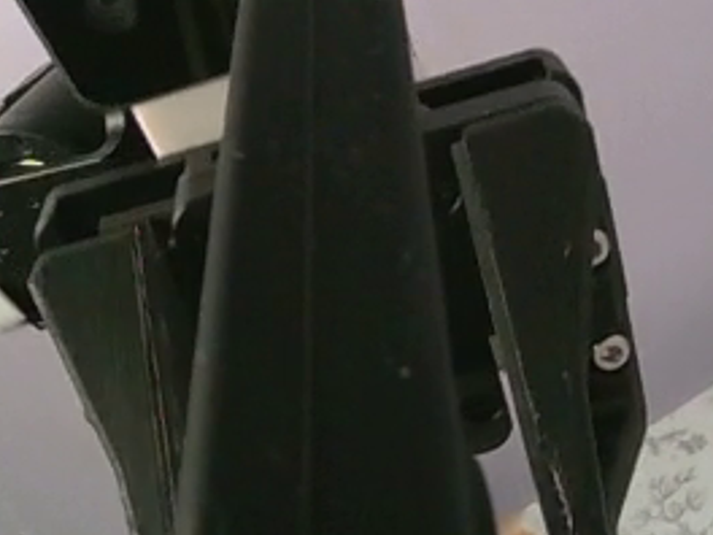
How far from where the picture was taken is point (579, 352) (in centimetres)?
15.9

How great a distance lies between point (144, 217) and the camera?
197mm

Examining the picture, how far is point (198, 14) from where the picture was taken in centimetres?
17.3

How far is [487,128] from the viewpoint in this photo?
0.606 feet

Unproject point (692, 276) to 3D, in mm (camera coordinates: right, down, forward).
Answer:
(245, 6, 851)

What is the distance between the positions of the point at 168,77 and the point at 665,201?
2.230ft

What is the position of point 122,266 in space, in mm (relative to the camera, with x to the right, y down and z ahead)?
(-37, 0, 183)

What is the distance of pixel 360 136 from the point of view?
0.080 meters

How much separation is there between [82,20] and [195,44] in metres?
0.018

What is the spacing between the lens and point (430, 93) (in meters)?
0.206

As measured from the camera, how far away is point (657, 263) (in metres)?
0.834

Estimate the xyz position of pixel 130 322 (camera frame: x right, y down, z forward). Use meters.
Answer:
(-0.034, 0.008, 0.176)

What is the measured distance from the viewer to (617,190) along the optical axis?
812 mm

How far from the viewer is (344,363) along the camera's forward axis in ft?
0.215
